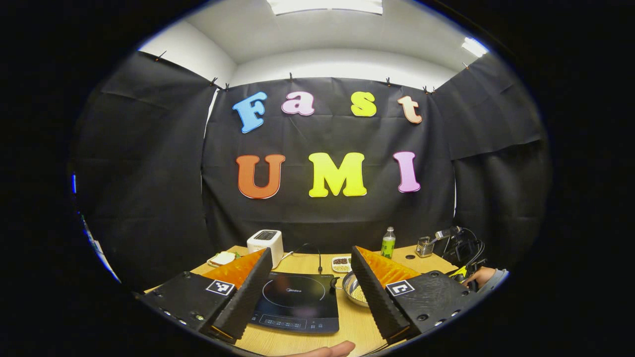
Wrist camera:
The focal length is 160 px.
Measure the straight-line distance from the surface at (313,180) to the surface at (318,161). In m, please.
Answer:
Around 0.131 m.
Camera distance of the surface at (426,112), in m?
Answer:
Estimated at 0.858 m.
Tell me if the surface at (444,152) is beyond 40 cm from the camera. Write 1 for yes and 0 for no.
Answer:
1
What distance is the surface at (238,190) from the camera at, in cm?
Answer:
Roughly 87.9 cm from the viewpoint.
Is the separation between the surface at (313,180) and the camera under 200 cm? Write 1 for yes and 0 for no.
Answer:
1
